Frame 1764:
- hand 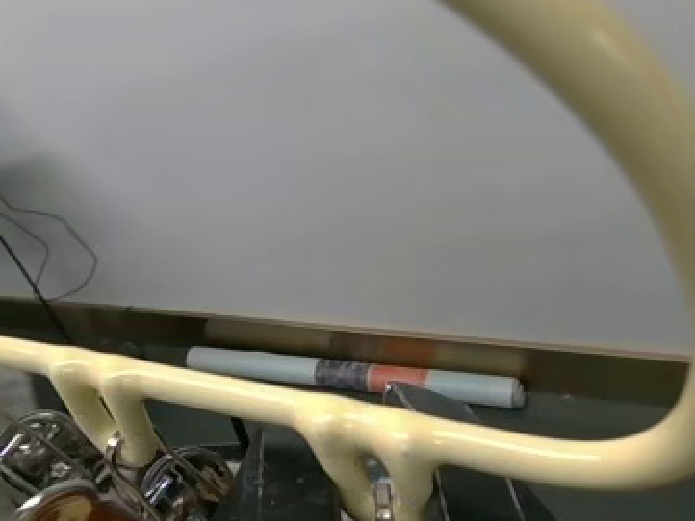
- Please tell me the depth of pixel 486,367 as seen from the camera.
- 115.0 cm
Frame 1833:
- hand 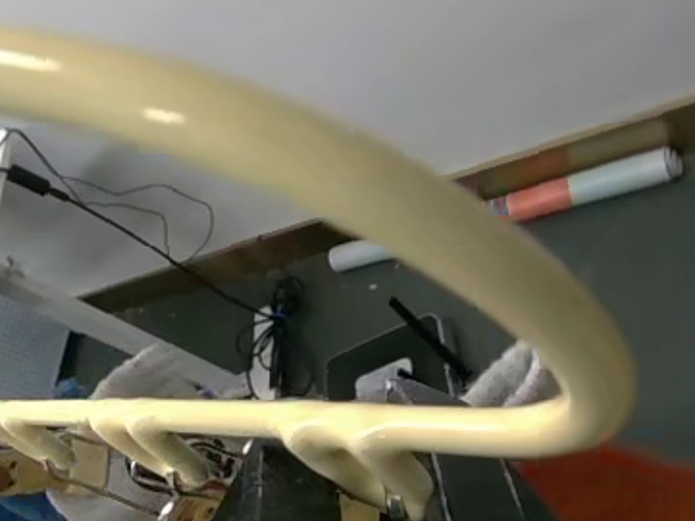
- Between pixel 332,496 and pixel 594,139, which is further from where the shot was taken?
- pixel 594,139
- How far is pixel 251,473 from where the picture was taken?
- 7.3 cm
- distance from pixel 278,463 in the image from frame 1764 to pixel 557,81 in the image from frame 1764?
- 4.6 cm
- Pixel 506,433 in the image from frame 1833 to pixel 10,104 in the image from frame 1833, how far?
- 4.6 cm
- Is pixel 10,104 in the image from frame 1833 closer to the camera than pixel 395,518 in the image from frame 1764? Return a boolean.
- true
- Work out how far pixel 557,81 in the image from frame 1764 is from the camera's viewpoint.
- 5.4 cm
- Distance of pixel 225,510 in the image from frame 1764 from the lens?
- 7.0 cm
